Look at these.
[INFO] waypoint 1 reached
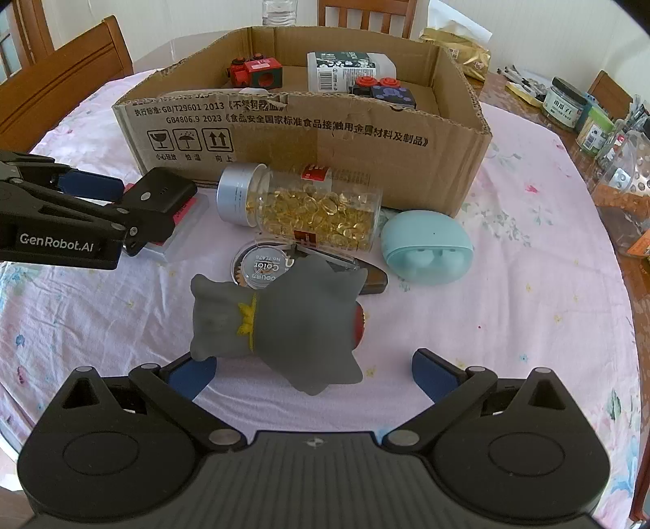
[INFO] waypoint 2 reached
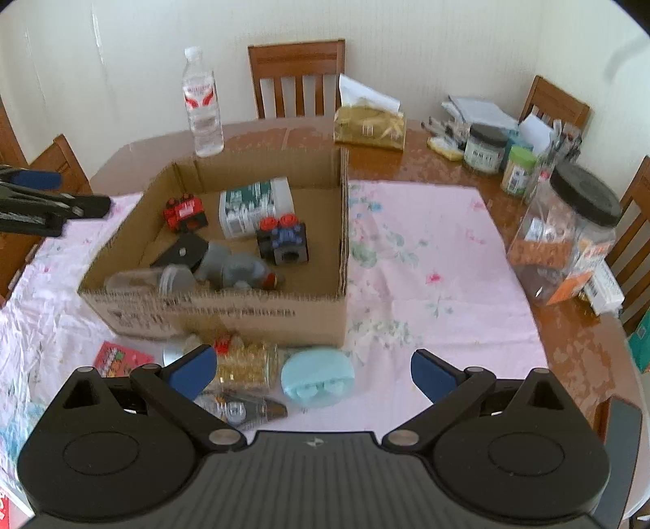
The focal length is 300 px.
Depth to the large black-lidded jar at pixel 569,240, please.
9 in, roughly.
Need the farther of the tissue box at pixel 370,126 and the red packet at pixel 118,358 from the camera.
It would be the tissue box.
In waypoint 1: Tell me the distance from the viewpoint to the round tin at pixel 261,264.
I'd say 7 in.
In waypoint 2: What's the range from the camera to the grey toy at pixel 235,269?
10 in.
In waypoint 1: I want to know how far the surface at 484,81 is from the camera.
Roughly 15 in from the viewpoint.
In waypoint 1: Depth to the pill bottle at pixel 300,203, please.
About 6 in from the camera.
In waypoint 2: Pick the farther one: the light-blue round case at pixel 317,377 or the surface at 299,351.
the surface at 299,351
